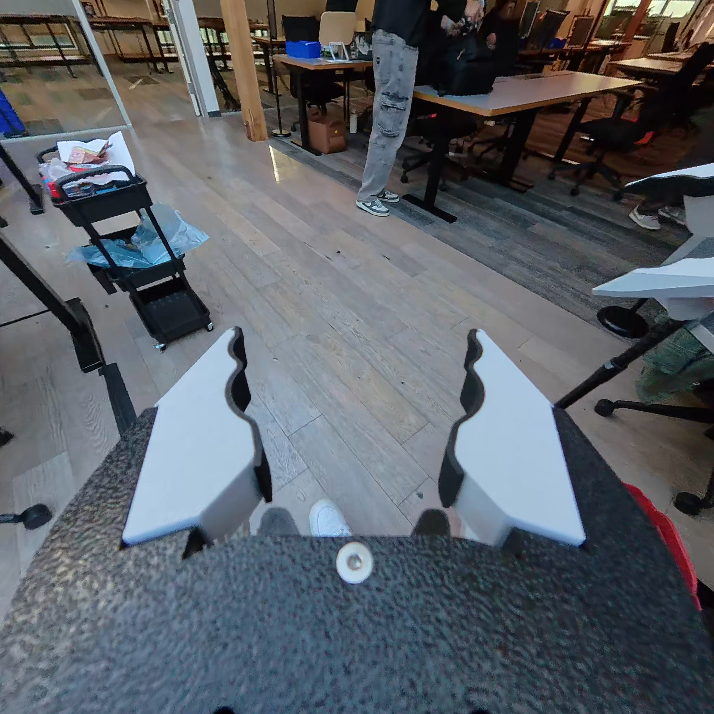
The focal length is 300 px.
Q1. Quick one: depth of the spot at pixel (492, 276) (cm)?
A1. Depth: 194.5 centimeters.

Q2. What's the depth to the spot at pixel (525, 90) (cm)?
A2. Approximately 225.7 centimeters.

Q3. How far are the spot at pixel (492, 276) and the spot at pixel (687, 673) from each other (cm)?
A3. About 215.3 centimeters.

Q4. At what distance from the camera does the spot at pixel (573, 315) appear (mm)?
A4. The spot at pixel (573, 315) sits about 1719 millimeters away.

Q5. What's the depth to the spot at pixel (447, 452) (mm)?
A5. Approximately 76 millimeters.

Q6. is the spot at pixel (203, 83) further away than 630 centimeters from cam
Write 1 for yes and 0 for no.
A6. 0

